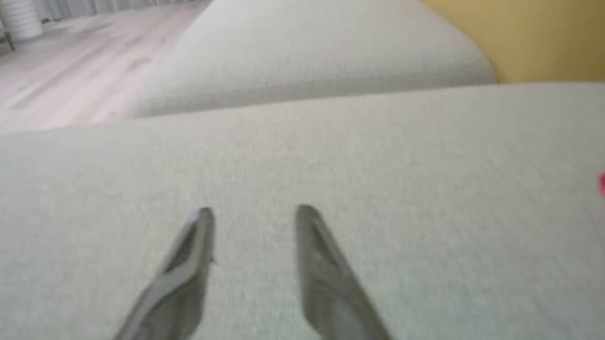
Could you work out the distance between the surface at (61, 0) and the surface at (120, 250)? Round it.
around 161 in
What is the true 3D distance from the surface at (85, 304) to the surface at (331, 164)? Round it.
around 7 in
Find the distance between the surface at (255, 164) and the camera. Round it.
around 11 in
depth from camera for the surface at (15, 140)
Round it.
around 15 in
